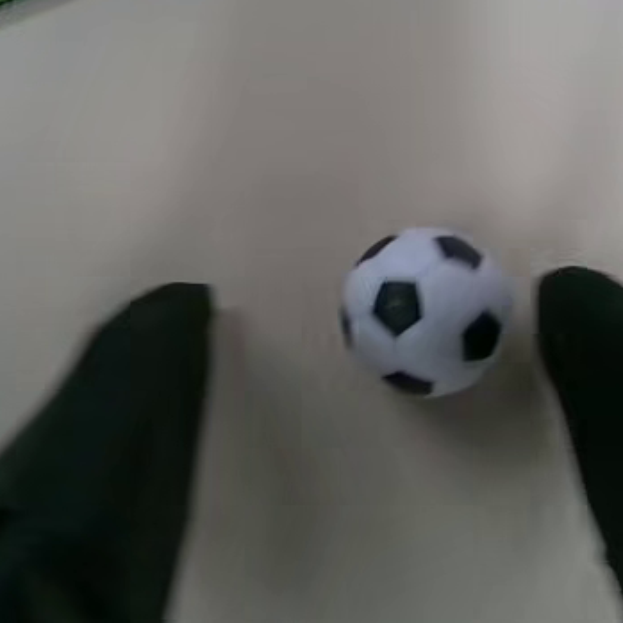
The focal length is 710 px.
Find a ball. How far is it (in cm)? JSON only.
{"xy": [425, 311], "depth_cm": 9.3}
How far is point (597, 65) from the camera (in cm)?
14.0
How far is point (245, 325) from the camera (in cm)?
11.1
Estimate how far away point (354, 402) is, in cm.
10.7
